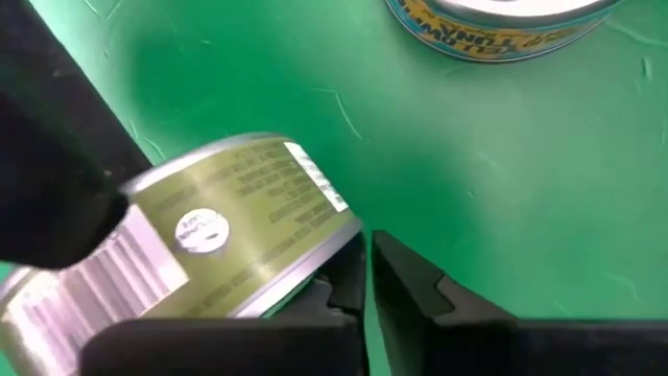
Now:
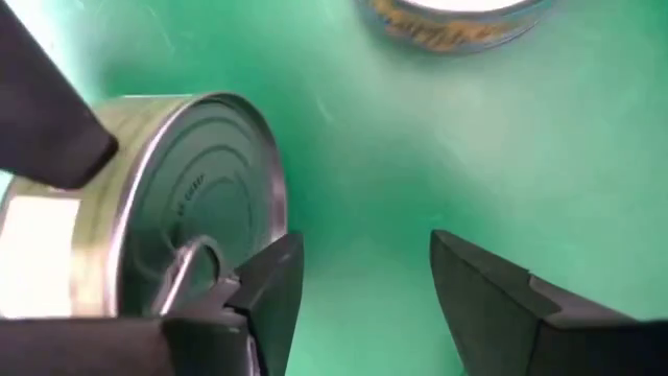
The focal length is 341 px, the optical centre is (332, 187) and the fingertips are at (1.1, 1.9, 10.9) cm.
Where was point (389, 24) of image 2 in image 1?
[425, 30]
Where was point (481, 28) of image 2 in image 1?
[533, 37]
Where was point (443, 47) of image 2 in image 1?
[483, 56]
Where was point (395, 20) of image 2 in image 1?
[432, 26]
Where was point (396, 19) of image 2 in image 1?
[433, 25]
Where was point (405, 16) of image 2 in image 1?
[445, 23]
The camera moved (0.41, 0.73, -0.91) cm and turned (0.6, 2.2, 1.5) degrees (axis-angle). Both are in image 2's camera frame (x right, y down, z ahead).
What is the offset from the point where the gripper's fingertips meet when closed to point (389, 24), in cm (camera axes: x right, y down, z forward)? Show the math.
In image 1: (425, 30)
Lens distortion: small
Without the rotation = (425, 30) rotated by (-0.6, -2.2, -1.5) degrees = (407, 34)
Disparity in x = 407 - 389 = 18 px
Pixels from centre = 407 - 332 = 75 px
Depth = (focal length × move right - pixels from centre × move ahead) / disparity = (341 × 0.41 - 75 × (-0.91)) / 18 = (139.81 - (-68.25)) / 18 = 208.06 / 18 = 11.6 cm
Right of the camera = (x - centre x) × depth / focal length = (389 - 332) × 11.6 / 341 = 1.9 cm
Down from the camera = (y - centre y) × depth / focal length = (24 - 187) × 11.6 / 341 = -5.5 cm
Offset = (right, down, depth) - fingertips = (1.9, -5.5, 11.6) - (1.1, 1.9, 10.9) = (0.8, -7.4, 0.7) cm
Is that point where the fingertips would close? no
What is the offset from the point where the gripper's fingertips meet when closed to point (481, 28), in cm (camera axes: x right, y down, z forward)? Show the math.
In image 1: (533, 37)
Lens distortion: small
Without the rotation = (533, 37) rotated by (-0.6, -2.2, -1.5) degrees = (511, 39)
Disparity in x = 511 - 481 = 30 px
Pixels from centre = 511 - 332 = 179 px
Depth = (focal length × move right - pixels from centre × move ahead) / disparity = (341 × 0.41 - 179 × (-0.91)) / 30 = (139.81 - (-162.89)) / 30 = 302.7 / 30 = 10.1 cm
Right of the camera = (x - centre x) × depth / focal length = (481 - 332) × 10.1 / 341 = 4.4 cm
Down from the camera = (y - centre y) × depth / focal length = (28 - 187) × 10.1 / 341 = -4.7 cm
Offset = (right, down, depth) - fingertips = (4.4, -4.7, 10.1) - (1.1, 1.9, 10.9) = (3.3, -6.6, -0.8) cm
Is that point where the fingertips would close? no
